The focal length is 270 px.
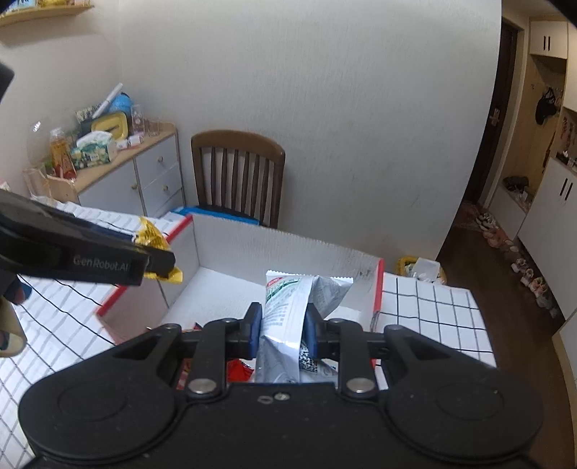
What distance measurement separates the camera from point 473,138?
0.79 metres

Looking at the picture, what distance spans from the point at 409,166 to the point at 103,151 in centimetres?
111.9

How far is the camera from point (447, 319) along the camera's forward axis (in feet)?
1.21

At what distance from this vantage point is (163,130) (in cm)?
101.5

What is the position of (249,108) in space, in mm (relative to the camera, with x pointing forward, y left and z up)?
(941, 130, 531)

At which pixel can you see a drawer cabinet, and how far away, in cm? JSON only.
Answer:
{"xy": [144, 173], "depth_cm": 89.1}

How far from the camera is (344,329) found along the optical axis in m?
0.09

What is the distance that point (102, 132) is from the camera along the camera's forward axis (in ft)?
2.35

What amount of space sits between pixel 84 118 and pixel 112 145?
0.873 ft

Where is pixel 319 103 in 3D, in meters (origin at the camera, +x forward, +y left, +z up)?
(0.878, -0.134, 0.520)

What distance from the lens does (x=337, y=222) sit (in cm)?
117.0

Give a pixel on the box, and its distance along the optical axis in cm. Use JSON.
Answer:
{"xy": [288, 248], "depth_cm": 35.5}

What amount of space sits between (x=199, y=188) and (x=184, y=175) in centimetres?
10.2

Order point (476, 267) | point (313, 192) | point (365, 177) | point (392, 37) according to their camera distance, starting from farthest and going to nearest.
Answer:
point (476, 267) > point (313, 192) > point (365, 177) > point (392, 37)

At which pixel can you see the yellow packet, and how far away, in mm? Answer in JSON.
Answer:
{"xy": [151, 235], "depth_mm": 184}

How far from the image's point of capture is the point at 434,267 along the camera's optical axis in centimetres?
106.7

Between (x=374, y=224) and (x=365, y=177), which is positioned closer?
(x=365, y=177)

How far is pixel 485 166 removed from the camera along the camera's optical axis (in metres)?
2.11

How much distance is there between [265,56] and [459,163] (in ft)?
2.80

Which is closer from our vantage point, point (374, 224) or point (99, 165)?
point (99, 165)
